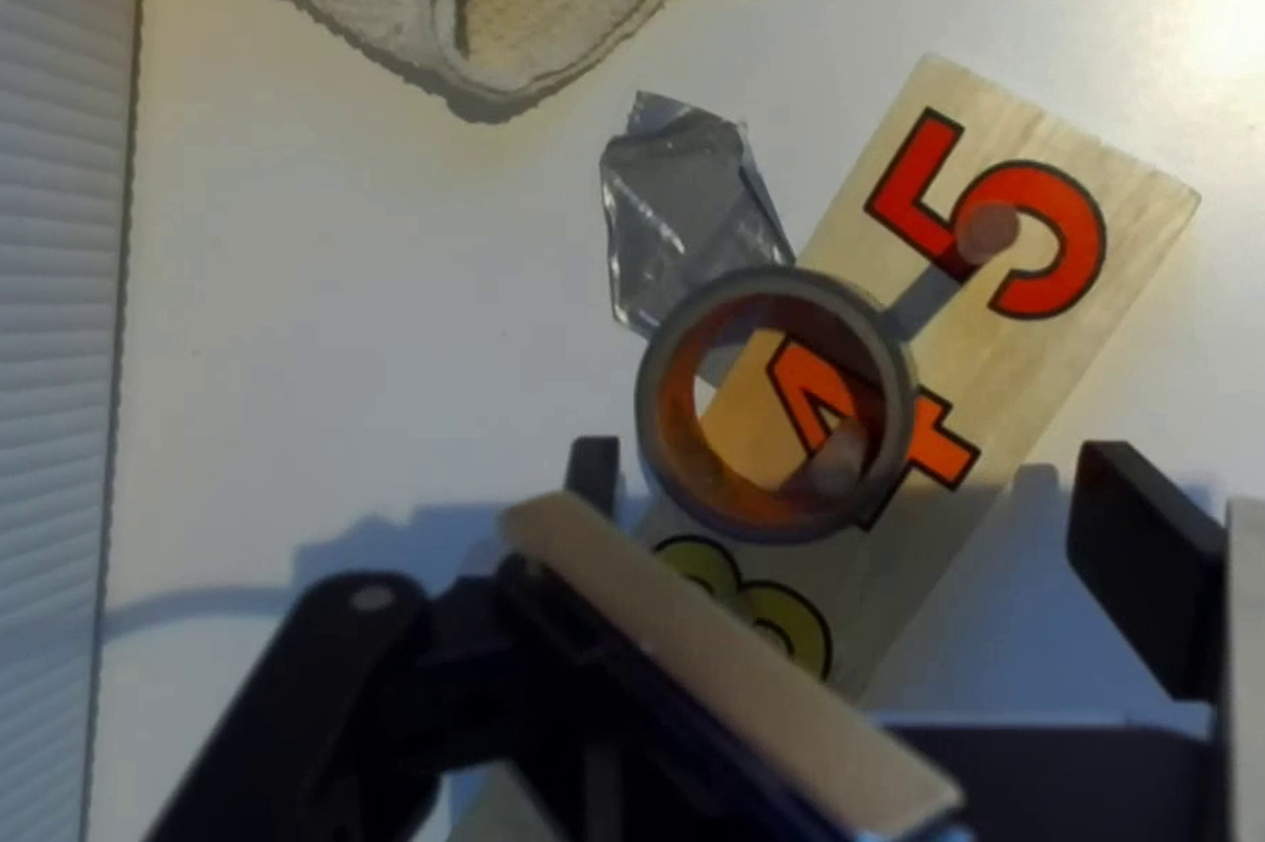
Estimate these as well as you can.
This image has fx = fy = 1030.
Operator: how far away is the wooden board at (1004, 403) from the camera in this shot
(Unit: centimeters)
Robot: 18.8 centimeters
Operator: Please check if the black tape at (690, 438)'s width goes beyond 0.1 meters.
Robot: No
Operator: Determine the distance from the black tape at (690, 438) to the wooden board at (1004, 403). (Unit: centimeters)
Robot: 5.8 centimeters
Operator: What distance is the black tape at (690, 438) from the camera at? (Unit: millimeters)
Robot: 193 millimeters
